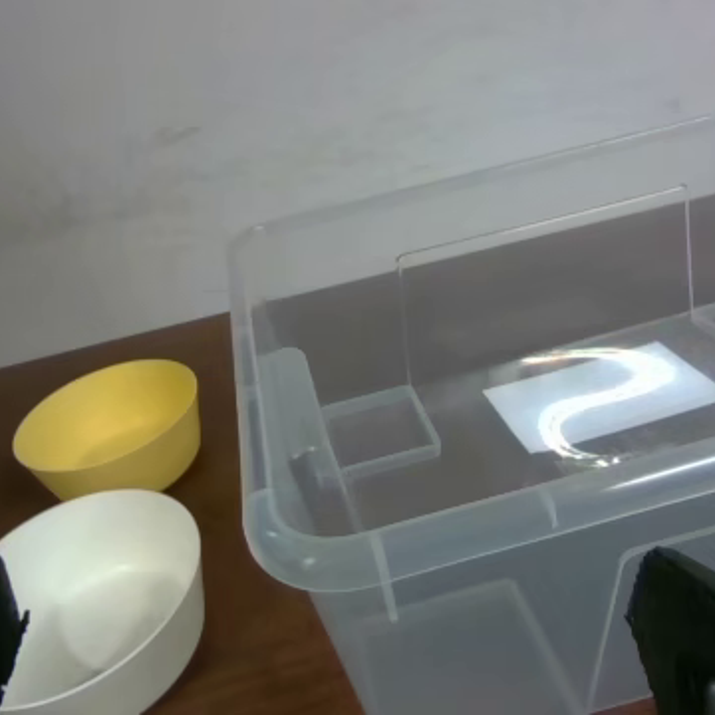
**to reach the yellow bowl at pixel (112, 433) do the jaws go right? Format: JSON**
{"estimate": false}

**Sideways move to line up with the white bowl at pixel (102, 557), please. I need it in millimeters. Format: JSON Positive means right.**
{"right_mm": -121}

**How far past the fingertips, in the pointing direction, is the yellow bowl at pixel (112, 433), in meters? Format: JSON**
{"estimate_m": 0.307}

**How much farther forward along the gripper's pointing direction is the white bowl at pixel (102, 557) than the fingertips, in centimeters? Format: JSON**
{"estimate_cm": 18.7}

